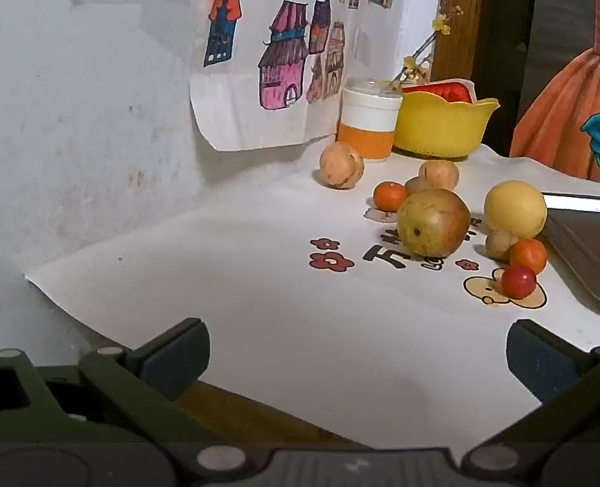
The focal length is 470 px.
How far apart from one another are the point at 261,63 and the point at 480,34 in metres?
0.576

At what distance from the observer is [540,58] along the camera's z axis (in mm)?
889

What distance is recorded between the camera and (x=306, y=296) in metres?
0.275

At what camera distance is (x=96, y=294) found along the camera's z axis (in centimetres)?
24.1

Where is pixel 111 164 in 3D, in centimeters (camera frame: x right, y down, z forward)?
(-13.0, -5.1, 29.8)

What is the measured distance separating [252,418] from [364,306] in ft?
0.364

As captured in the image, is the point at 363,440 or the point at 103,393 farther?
the point at 363,440

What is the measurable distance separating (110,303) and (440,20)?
60.6 centimetres

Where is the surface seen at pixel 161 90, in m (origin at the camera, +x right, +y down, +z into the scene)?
(-0.105, -0.112, 0.323)

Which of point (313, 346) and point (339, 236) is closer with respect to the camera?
point (313, 346)

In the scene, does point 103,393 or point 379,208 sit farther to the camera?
point 379,208

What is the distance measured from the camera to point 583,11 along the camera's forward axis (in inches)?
31.74

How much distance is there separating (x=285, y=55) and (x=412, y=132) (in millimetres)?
287

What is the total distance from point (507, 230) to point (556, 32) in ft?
2.614

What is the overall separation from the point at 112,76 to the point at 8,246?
0.128 m

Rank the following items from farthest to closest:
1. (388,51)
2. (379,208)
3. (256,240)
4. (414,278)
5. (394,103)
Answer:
(388,51), (394,103), (379,208), (256,240), (414,278)

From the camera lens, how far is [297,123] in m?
0.496

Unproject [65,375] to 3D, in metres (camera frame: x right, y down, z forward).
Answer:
(-0.051, 0.029, 0.088)

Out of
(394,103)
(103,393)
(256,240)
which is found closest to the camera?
(103,393)

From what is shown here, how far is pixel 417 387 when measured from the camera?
204mm

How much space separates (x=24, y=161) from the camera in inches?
9.18

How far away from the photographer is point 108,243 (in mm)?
296

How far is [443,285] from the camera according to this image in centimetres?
30.3
